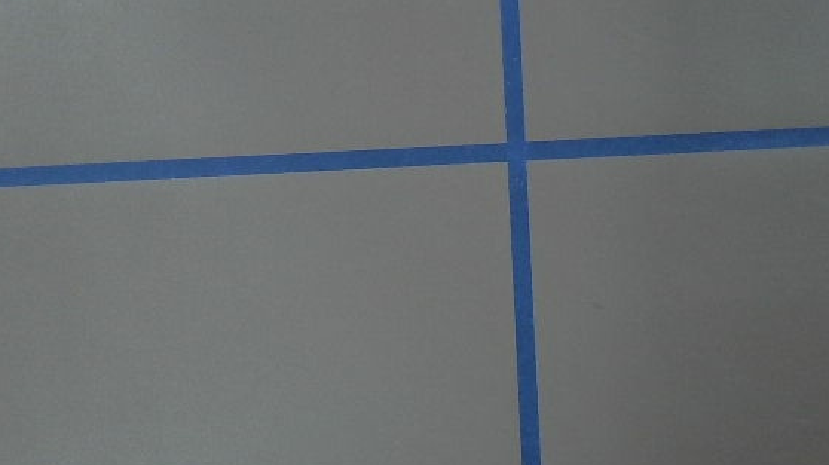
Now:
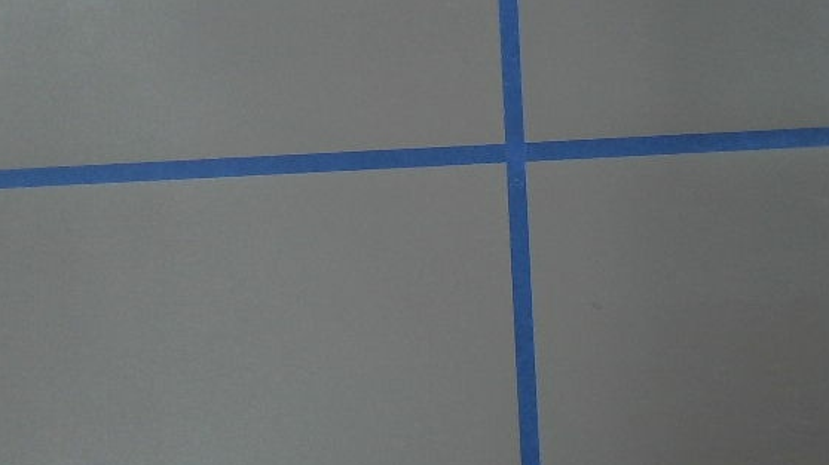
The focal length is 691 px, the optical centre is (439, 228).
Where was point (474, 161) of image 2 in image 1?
[475, 160]
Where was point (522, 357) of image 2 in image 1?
[523, 356]
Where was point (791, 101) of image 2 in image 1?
[792, 101]
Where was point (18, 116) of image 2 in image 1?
[18, 114]
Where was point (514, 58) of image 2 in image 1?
[516, 57]
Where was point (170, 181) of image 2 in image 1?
[170, 180]
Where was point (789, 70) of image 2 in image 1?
[791, 69]
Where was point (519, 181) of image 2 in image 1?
[520, 181]
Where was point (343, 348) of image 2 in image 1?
[344, 347]
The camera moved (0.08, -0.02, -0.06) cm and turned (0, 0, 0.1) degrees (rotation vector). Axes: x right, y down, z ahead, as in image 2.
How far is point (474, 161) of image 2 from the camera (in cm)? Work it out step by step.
Match in image 1: (475, 160)
Lens distortion: small
With the camera's turn undone = (475, 160) rotated by (0, 0, -0.1) degrees = (475, 160)
Parallax in x = 475 - 474 = 1 px, too small to triangulate
Estimated depth ≈ 36.2 cm
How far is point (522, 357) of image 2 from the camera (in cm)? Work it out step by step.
Match in image 1: (523, 356)
Lens distortion: small
With the camera's turn undone = (523, 356) rotated by (0, 0, -0.1) degrees = (523, 356)
Parallax in x = 523 - 522 = 1 px, too small to triangulate
Estimated depth ≈ 36.2 cm
